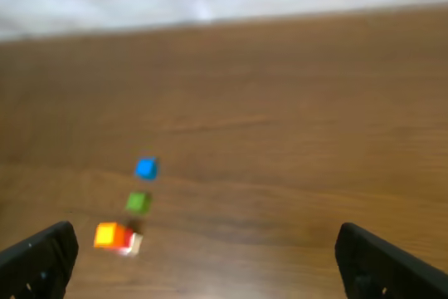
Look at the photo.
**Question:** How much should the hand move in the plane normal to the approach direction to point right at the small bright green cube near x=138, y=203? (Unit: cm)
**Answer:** 11.3 cm to the left, 20.8 cm down

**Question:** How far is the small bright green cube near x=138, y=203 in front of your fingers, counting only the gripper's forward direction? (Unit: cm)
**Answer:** About 27.2 cm

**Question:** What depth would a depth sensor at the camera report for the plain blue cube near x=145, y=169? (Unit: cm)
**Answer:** About 44.3 cm

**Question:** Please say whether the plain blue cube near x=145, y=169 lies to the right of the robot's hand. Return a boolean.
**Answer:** False

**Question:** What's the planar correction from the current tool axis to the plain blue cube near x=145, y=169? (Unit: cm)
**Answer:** 10.2 cm to the left, 16.0 cm down

